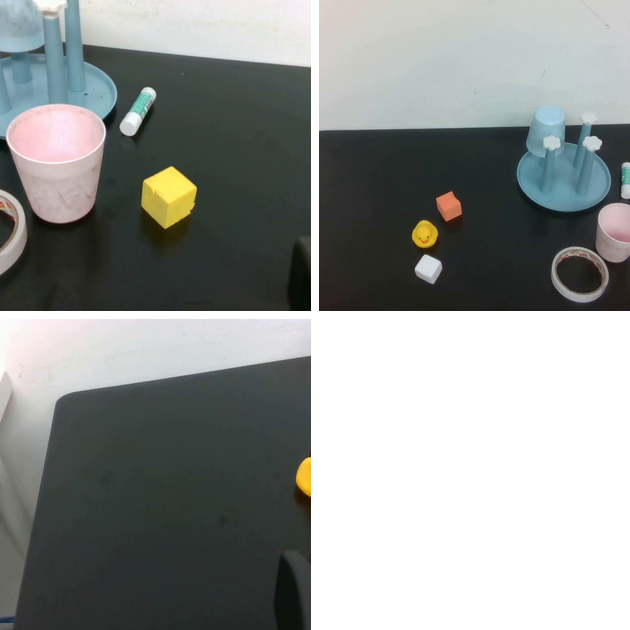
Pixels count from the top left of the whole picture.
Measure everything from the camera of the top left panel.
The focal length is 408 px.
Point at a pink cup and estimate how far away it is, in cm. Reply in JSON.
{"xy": [59, 165], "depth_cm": 30.3}
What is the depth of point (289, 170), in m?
0.436
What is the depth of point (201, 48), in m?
0.604
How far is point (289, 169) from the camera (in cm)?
43.6
